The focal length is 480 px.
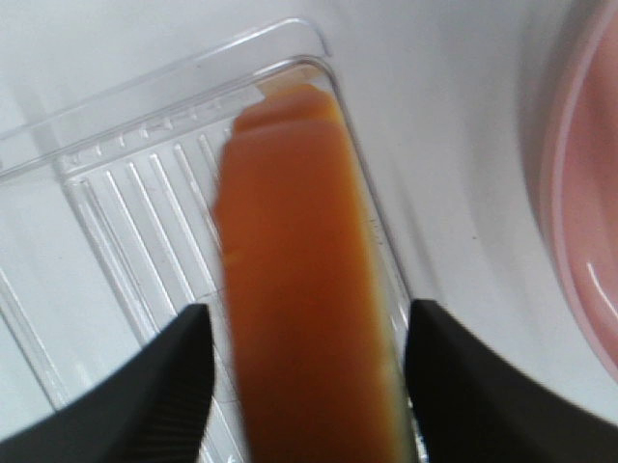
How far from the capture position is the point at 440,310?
0.108 meters

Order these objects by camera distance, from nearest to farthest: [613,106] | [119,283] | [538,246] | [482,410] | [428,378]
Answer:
[482,410] → [428,378] → [613,106] → [538,246] → [119,283]

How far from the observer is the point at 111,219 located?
0.204 metres

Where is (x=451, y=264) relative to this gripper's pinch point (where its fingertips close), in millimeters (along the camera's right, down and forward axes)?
(58, -10, 73)

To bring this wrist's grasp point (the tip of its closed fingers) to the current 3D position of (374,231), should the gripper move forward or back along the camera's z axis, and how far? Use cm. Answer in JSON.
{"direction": "forward", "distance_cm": 7.2}

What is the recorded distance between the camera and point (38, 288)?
0.707 ft

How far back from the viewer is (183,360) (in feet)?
0.301

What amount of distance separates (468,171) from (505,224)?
0.026 m

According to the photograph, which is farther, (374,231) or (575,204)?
(374,231)

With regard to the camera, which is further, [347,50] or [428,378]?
[347,50]

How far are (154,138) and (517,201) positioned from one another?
0.145m

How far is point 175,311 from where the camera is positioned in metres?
0.211

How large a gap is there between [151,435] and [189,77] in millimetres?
143

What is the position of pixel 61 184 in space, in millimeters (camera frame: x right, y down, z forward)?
(-103, -11, 202)

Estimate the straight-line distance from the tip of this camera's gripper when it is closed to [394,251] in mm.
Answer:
83

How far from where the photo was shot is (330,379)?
0.097 metres

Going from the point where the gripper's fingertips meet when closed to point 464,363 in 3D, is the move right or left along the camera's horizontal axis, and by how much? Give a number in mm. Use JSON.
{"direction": "right", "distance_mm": 28}

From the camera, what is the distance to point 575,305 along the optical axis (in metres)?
0.187

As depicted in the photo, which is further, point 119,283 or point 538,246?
point 119,283

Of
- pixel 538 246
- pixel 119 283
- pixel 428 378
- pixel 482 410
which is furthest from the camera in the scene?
pixel 119 283

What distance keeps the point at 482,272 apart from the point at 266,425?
0.125 m

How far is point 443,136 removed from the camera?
0.595 feet

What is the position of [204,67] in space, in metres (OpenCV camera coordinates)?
(-0.040, -0.055, 0.184)

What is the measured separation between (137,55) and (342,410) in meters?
0.153

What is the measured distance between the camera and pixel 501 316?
19.6cm

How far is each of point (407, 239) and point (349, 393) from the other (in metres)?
0.104

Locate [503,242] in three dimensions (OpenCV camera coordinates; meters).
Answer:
(0.077, 0.013, 0.189)
